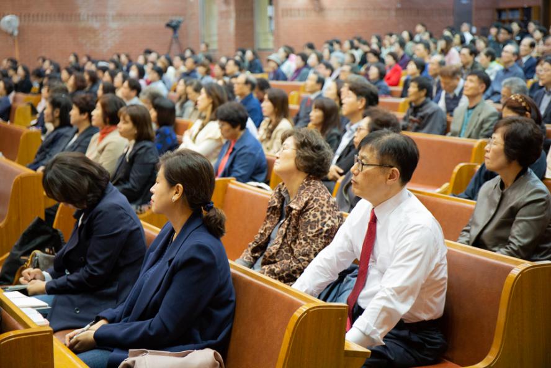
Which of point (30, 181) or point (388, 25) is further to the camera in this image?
point (388, 25)

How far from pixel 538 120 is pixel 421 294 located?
2.39 metres

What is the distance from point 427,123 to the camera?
22.4 feet

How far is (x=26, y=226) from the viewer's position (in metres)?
4.70

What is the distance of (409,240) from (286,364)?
2.17 feet

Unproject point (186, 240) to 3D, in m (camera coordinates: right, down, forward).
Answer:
(-0.33, 0.21, 2.46)

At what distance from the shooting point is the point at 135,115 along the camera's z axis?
16.4 feet

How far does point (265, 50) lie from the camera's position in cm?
1925

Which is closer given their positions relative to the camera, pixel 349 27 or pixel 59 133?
pixel 59 133

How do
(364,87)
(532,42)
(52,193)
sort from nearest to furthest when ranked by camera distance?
(52,193)
(364,87)
(532,42)

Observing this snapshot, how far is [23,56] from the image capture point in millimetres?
18547

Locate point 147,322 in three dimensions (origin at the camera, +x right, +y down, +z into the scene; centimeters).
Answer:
(-46, 50, 239)

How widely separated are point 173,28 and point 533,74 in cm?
1152

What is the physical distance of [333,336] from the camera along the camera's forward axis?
2139 mm

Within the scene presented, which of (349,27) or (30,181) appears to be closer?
(30,181)

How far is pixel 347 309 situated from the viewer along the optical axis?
83.8 inches

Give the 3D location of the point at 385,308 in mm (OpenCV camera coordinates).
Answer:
(389, 439, 2328)

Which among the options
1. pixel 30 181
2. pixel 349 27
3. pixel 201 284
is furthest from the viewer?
pixel 349 27

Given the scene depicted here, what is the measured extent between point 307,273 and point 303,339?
0.70m

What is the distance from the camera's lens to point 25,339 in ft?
6.58

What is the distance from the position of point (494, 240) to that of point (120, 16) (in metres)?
18.1

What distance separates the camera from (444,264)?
8.19 ft

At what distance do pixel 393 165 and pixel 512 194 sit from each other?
3.01 ft
